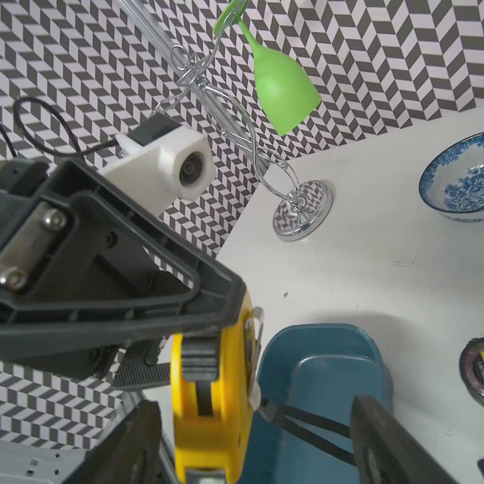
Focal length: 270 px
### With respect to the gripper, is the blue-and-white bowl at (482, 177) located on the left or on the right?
Right

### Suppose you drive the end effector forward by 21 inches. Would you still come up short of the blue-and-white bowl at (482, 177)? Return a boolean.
False

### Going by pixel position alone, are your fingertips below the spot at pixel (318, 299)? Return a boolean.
True

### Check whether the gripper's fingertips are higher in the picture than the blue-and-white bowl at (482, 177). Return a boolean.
False

